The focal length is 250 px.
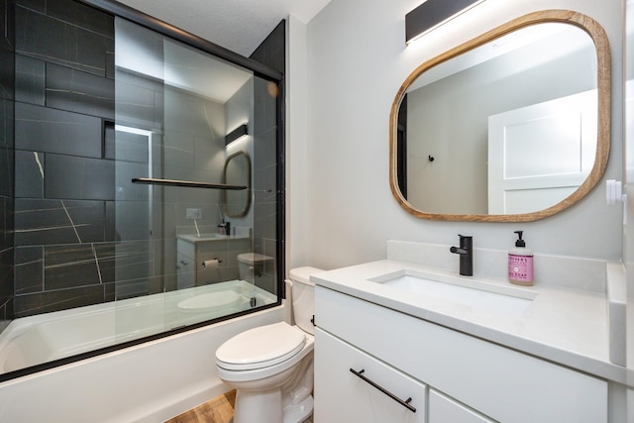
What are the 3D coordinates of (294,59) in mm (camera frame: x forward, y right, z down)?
(1889, -170, -1155)

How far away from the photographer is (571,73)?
2.73ft

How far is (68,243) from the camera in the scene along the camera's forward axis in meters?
1.63

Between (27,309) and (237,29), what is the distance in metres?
2.41

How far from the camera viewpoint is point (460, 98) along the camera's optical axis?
1110mm

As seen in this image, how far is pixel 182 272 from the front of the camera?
1908 millimetres

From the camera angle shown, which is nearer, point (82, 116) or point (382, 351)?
point (382, 351)

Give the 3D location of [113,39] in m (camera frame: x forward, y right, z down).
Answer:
(1.81, -1.49, -1.26)

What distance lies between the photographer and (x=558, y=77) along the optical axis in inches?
33.7

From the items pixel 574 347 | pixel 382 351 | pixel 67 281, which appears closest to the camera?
pixel 574 347

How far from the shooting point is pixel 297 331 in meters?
1.37

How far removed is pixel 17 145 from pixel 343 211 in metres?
2.00

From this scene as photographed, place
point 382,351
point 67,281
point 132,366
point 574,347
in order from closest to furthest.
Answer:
point 574,347, point 382,351, point 132,366, point 67,281

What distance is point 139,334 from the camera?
1.39m

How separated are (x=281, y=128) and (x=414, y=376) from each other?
1.77 m

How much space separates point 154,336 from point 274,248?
916 mm

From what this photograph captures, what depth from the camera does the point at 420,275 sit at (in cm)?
108

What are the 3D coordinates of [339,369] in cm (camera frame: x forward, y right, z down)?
(89, 8, 56)

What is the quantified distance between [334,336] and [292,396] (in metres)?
0.75

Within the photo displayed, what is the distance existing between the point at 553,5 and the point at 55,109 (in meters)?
2.61

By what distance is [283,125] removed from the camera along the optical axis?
6.32ft

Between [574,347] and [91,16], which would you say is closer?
[574,347]
